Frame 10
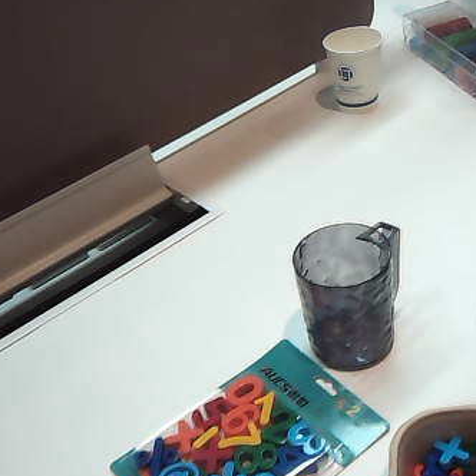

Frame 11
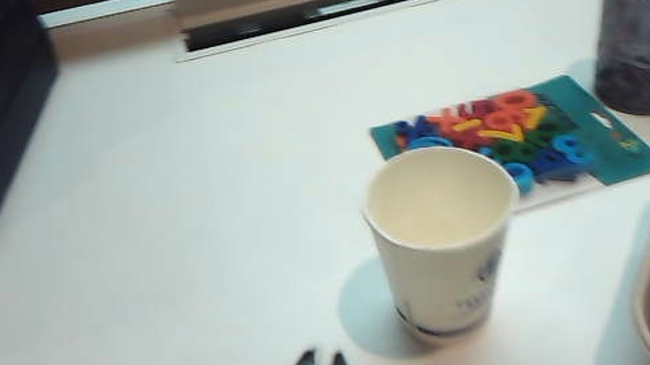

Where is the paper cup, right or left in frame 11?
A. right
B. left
A
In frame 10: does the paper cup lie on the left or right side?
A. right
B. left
A
